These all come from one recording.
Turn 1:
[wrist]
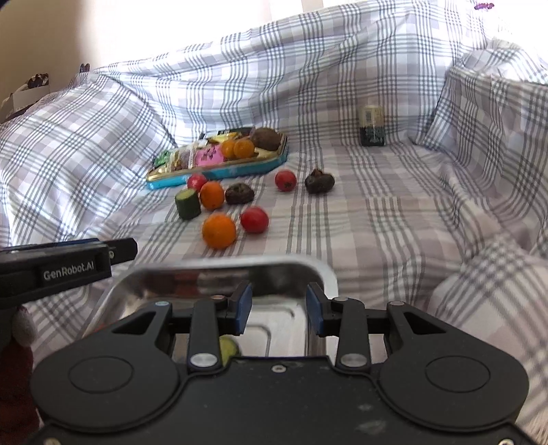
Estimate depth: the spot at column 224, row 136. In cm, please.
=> 53.8 cm
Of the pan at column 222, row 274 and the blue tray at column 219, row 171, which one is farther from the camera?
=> the blue tray
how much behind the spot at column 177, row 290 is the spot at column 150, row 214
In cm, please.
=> 12.5 cm
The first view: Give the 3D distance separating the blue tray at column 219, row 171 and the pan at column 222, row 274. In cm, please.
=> 25.8 cm
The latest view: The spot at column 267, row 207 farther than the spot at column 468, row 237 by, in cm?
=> 13.9 cm
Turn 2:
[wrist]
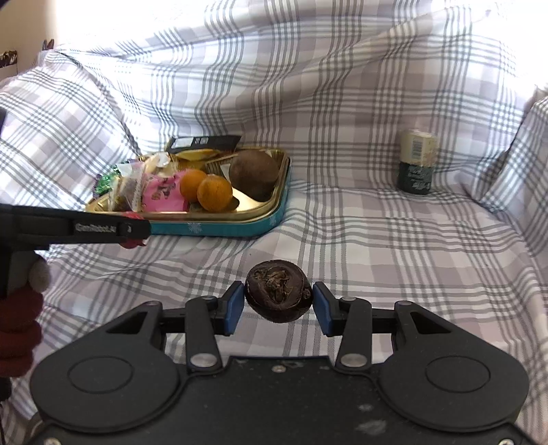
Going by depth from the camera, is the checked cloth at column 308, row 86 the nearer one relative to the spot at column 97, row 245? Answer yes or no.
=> no
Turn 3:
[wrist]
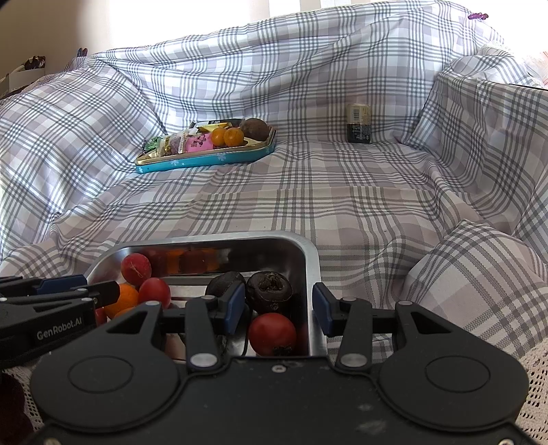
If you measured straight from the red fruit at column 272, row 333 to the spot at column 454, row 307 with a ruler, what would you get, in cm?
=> 11.9 cm
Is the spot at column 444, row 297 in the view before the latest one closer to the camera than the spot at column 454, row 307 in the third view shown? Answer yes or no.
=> no
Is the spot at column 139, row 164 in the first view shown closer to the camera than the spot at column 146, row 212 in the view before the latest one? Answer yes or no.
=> no
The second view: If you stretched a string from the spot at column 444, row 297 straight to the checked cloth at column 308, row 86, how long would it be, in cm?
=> 31.2 cm
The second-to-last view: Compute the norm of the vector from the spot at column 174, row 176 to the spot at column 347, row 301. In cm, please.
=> 28.5 cm
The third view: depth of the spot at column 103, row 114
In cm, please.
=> 45.4 cm
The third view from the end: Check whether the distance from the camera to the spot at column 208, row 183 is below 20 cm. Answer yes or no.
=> no
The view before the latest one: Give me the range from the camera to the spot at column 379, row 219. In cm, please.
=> 28.7 cm
